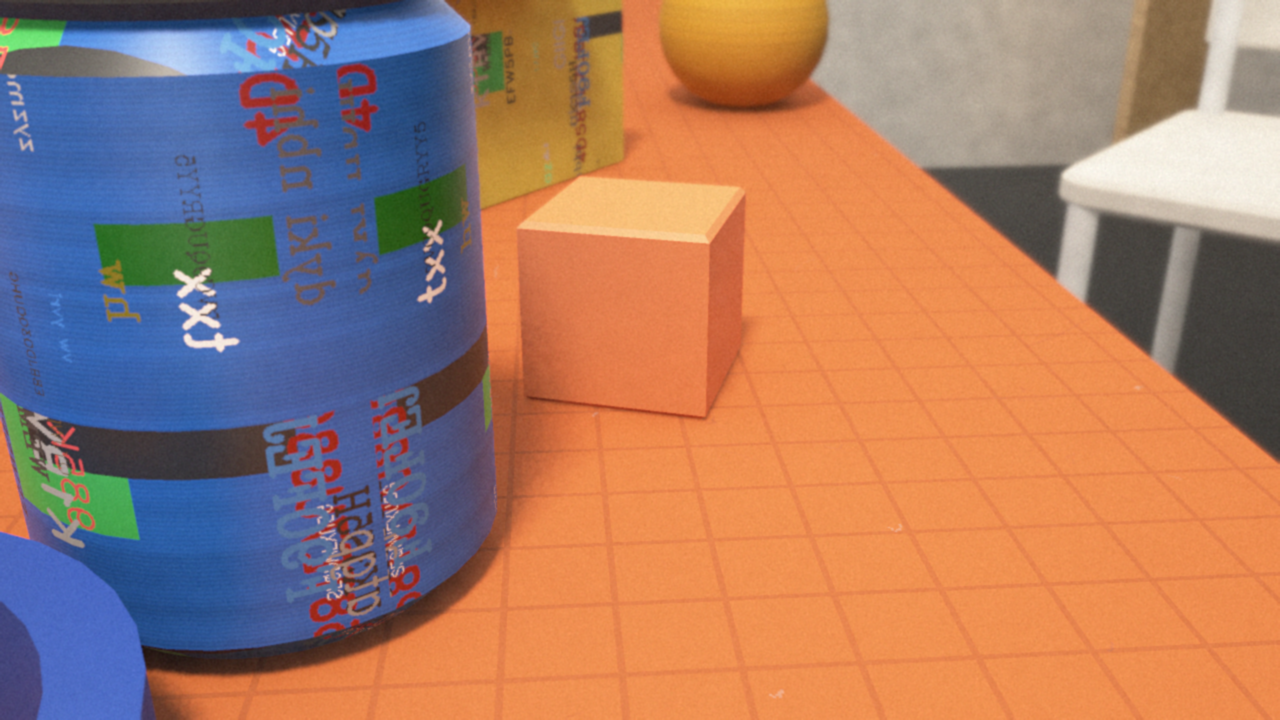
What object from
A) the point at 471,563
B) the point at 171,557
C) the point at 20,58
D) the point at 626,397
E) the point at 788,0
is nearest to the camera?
the point at 20,58

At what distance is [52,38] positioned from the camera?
0.403ft

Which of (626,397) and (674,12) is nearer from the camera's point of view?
(626,397)

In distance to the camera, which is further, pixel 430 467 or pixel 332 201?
pixel 430 467

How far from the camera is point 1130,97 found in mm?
2520

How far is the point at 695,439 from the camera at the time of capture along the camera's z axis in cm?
21.6

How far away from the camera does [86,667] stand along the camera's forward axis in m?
0.118

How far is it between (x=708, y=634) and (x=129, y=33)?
10.4 centimetres

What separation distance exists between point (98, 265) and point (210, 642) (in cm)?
5.1

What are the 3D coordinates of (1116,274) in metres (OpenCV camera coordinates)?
(0.909, -0.163, 2.226)

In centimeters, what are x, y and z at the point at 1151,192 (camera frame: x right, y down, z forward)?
(45.4, -14.9, 103.6)

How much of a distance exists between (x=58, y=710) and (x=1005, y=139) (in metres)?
3.100

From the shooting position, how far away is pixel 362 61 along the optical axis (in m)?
0.131

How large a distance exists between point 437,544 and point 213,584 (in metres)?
0.030

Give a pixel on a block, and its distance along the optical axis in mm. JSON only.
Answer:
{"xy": [632, 294], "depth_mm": 216}

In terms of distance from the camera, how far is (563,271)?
0.218 m

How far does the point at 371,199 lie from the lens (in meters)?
0.137

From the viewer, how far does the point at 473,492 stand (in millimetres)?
167
